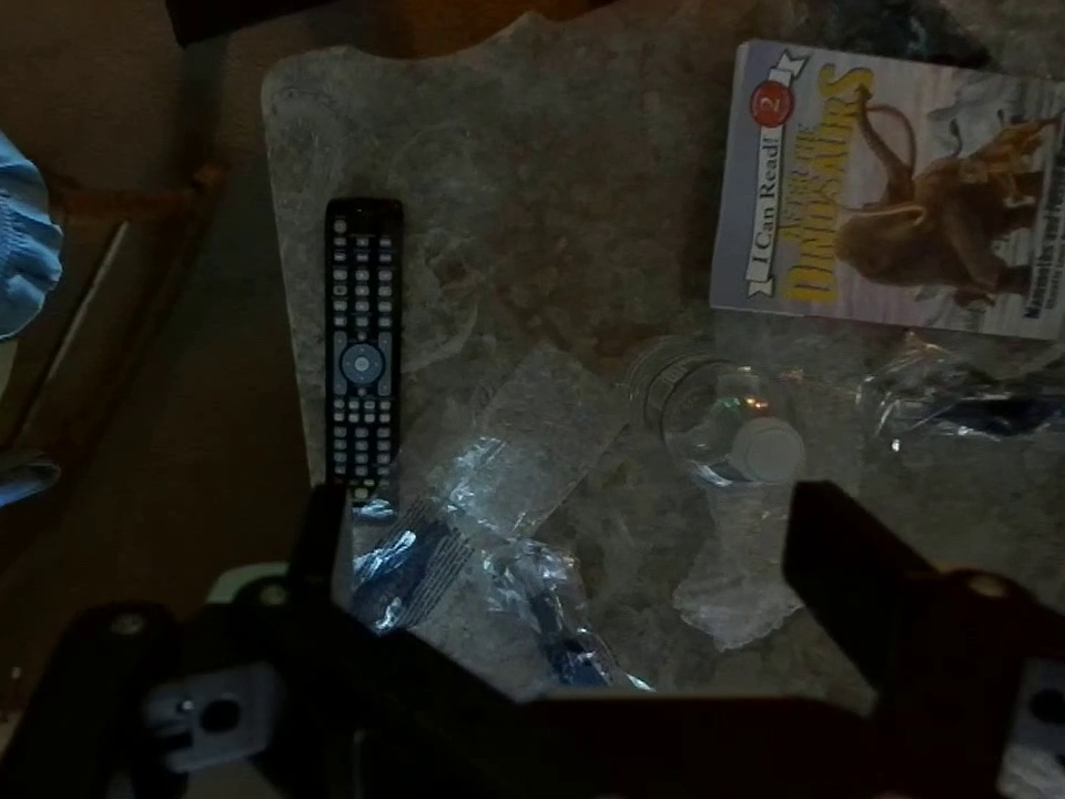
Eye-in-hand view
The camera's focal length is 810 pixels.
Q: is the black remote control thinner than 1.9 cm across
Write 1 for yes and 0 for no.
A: 0
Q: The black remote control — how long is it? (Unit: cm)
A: about 19 cm
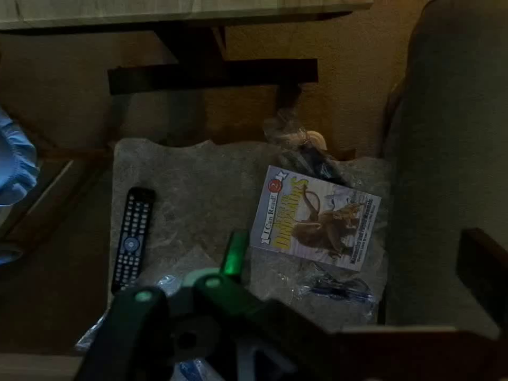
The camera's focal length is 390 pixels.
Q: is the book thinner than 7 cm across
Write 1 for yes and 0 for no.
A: 0
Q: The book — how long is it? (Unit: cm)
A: about 23 cm
